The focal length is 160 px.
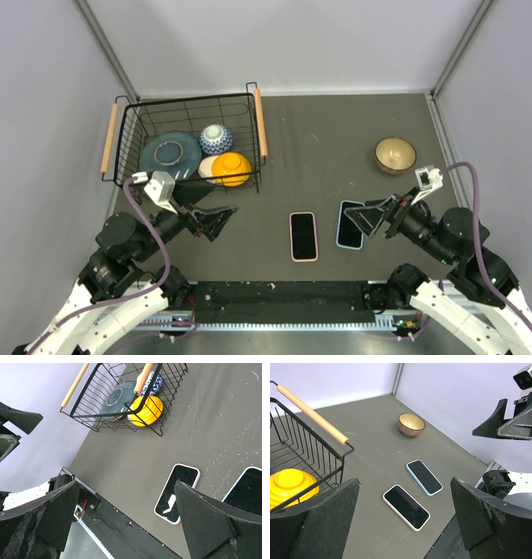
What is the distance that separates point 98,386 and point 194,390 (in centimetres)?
53.8

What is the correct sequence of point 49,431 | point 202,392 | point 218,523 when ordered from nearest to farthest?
point 218,523, point 202,392, point 49,431

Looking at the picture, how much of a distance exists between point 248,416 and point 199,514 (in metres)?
0.41

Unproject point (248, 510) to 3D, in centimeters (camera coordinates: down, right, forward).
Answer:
(9.3, 22.8, 30.7)

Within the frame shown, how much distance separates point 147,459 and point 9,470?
25.06 inches

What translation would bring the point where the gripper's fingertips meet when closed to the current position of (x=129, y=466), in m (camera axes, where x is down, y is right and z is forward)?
(-0.005, -0.003, 0.423)

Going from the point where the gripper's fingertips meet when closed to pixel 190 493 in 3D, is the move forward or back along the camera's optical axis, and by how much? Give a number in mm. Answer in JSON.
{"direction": "back", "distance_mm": 37}

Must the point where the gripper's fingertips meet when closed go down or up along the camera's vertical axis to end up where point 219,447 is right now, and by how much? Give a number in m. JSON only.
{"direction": "up", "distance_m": 0.058}

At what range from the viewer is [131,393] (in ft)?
2.18

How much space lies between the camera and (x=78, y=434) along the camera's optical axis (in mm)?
887

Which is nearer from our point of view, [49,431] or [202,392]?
[202,392]

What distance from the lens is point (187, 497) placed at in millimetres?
119

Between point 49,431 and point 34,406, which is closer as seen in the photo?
point 34,406

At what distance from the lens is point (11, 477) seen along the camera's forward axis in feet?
2.40

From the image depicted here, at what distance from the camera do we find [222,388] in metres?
0.47

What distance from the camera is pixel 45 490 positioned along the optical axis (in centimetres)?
55.0

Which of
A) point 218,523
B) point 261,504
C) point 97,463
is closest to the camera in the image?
point 218,523

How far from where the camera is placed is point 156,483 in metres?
0.47

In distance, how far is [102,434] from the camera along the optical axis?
2.518 ft

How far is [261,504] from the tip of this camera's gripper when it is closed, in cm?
29.6

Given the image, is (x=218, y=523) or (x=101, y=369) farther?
(x=101, y=369)

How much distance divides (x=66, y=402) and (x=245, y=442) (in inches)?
26.19

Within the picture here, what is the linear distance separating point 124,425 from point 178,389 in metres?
0.25

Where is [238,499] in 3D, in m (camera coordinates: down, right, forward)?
(0.076, 0.221, 0.324)

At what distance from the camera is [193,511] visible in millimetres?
107

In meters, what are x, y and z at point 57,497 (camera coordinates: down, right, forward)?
(0.023, -0.048, 0.104)

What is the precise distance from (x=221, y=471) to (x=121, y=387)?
1.833 feet
